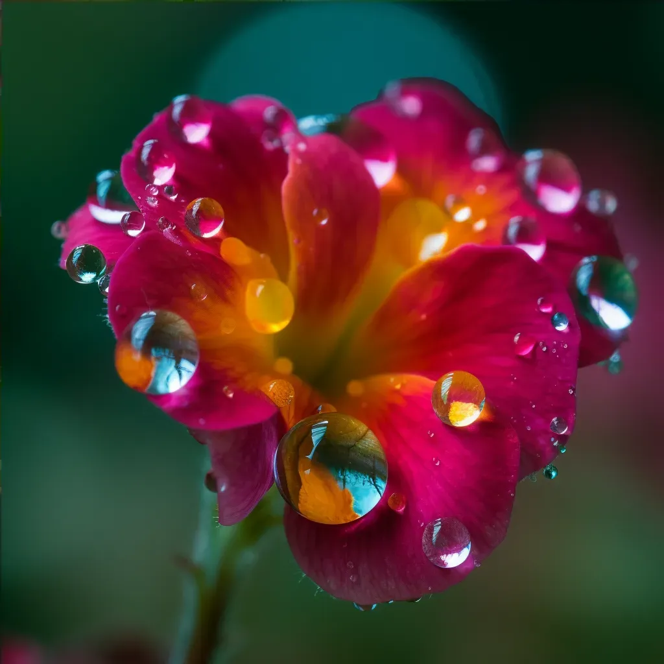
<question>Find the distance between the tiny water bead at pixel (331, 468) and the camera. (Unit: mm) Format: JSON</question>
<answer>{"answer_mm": 39}</answer>
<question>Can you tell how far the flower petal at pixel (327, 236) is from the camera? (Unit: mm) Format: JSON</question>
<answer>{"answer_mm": 47}</answer>
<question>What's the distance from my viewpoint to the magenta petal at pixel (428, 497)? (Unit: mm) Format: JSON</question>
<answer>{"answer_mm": 41}</answer>
